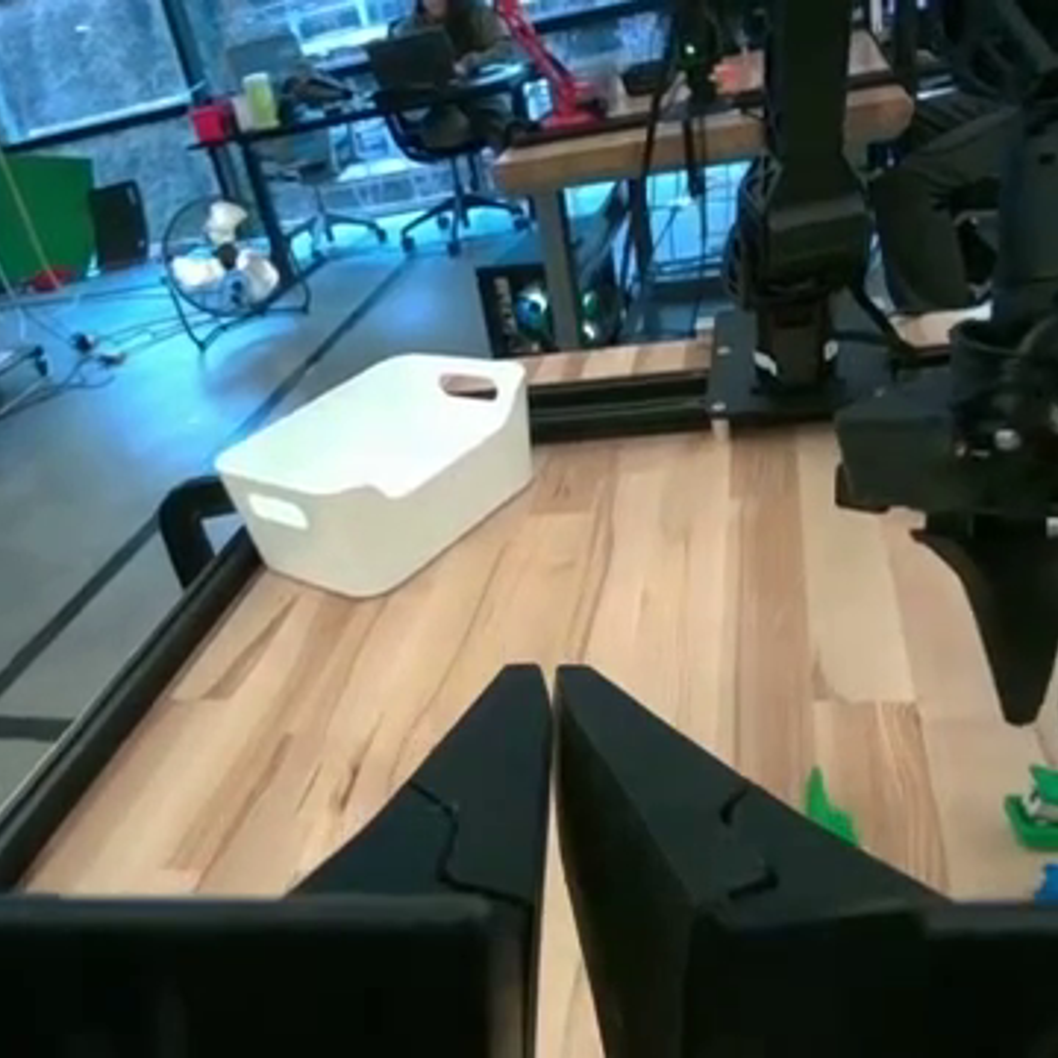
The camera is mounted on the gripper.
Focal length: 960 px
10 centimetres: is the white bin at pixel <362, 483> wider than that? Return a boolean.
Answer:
True
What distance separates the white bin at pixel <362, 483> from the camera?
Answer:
56.1 centimetres
